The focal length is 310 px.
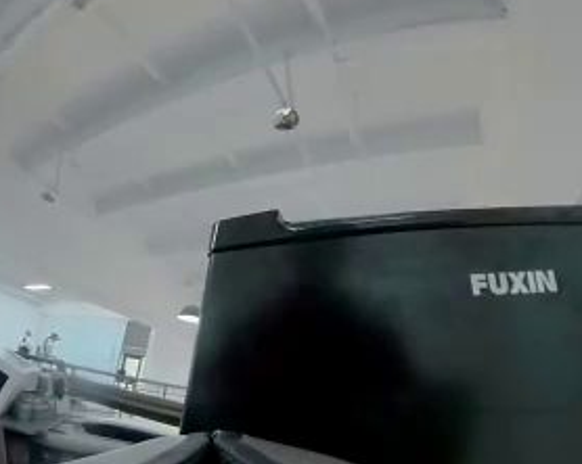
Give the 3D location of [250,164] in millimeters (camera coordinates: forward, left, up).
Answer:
(4050, 505, 881)

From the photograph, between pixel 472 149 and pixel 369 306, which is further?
pixel 472 149

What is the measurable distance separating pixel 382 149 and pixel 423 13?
1.561 meters

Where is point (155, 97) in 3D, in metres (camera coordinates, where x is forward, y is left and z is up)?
(2.940, 1.311, 1.419)

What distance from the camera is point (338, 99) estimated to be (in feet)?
10.362

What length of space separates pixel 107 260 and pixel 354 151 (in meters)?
4.513

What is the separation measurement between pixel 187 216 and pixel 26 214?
8.925 feet

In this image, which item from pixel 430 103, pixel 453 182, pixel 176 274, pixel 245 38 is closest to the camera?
pixel 245 38

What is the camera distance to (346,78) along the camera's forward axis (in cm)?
293.9

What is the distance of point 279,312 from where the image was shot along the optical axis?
0.196 metres

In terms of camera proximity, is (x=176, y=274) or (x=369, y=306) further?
(x=176, y=274)

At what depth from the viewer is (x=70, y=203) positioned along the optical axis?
14.584ft

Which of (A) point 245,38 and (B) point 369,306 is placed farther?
(A) point 245,38

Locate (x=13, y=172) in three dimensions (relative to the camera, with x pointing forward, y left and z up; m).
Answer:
(3.566, 4.017, 1.038)

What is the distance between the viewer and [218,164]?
13.267ft

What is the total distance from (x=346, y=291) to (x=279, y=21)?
110.86 inches

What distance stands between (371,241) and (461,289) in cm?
6.0

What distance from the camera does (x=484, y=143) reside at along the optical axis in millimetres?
3319

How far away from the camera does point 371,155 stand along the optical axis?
11.967ft

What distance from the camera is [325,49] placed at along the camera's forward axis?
244.0cm

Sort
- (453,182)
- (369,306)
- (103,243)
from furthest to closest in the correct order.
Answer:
(103,243)
(453,182)
(369,306)

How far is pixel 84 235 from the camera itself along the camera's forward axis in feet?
15.655

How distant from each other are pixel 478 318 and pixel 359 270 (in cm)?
7.3
